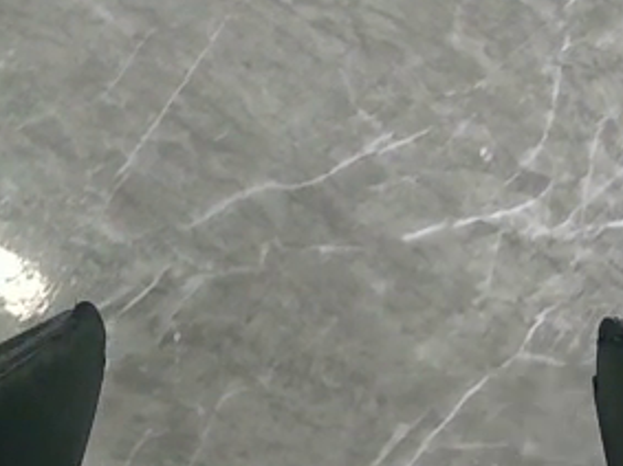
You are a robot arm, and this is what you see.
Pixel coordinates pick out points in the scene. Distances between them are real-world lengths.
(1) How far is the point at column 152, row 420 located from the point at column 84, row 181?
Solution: Roughly 3.8 inches.
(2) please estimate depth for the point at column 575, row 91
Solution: Roughly 18.0 inches.
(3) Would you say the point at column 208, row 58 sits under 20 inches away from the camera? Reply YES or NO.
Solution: YES.
